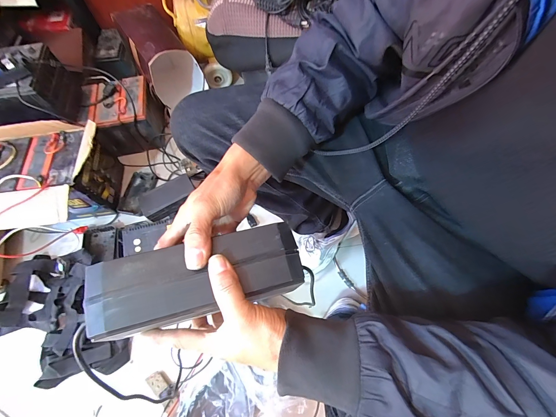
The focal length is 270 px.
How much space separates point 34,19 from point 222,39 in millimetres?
718

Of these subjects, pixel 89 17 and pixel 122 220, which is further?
pixel 89 17

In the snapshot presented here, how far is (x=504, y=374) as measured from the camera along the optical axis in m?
0.215

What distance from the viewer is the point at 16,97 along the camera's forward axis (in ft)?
2.221

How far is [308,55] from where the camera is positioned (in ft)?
1.053

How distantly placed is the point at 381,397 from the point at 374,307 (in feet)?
0.403

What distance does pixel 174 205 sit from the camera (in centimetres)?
82.7

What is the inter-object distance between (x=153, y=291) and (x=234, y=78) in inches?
39.07

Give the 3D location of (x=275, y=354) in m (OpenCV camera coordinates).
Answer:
(-0.003, 0.137, 0.254)

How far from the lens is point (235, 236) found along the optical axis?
0.957ft

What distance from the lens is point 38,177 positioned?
702mm

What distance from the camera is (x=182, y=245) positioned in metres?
0.279

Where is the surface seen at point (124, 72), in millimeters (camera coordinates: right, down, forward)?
(-590, -522, 1041)

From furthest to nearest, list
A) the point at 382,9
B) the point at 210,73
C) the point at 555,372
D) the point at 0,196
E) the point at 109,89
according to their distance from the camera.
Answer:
the point at 210,73 → the point at 109,89 → the point at 0,196 → the point at 382,9 → the point at 555,372

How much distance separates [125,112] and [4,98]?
0.884ft

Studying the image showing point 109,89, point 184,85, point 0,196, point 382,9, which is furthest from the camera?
point 184,85

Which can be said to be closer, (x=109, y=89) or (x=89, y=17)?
(x=109, y=89)

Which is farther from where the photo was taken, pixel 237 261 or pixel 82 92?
pixel 82 92

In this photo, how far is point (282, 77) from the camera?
1.044 feet

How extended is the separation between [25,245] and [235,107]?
859mm

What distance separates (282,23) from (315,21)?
44.9cm

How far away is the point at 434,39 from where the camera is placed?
0.208 m

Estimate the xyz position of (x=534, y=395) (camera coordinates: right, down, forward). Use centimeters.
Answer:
(18.9, 13.7, 19.9)
